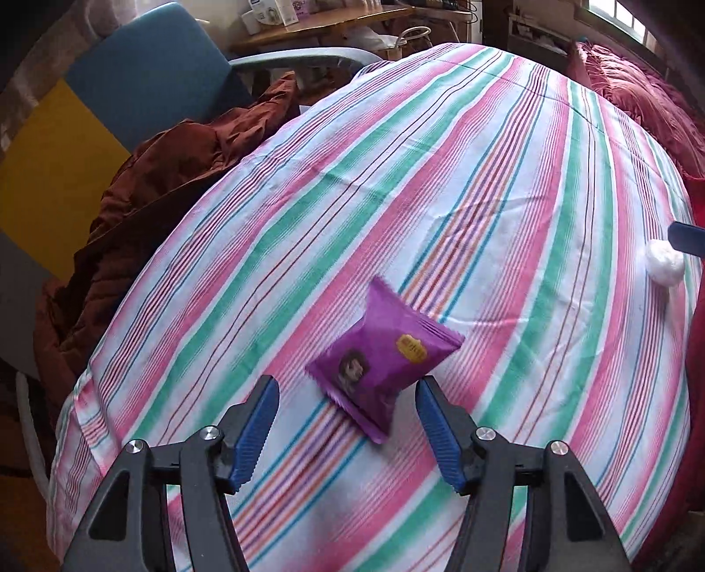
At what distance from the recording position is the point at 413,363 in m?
0.112

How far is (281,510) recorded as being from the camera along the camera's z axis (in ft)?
0.400

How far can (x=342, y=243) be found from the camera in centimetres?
17.7

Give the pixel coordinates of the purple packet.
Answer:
[384,363]

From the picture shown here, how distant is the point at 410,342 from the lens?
114mm

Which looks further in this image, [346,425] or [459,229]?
[459,229]

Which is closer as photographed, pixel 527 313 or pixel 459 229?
pixel 527 313

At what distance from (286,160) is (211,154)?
16.7 cm

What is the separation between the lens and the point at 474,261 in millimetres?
156

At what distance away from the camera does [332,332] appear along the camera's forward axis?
0.514ft

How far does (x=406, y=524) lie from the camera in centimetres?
10.9

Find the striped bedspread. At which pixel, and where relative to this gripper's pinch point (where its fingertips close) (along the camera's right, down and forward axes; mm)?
(485,176), offset (110, -138, 47)

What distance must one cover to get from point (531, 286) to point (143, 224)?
38.9 cm

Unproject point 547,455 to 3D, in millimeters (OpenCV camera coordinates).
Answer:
(63, 47, 58)

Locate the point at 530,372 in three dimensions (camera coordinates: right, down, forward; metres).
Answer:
(0.105, 0.038, 0.125)

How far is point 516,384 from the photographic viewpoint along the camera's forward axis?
12.5 centimetres

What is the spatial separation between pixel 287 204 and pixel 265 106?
10.56 inches

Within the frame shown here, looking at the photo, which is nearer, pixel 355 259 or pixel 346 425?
pixel 346 425

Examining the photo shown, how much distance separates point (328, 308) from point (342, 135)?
17.5cm
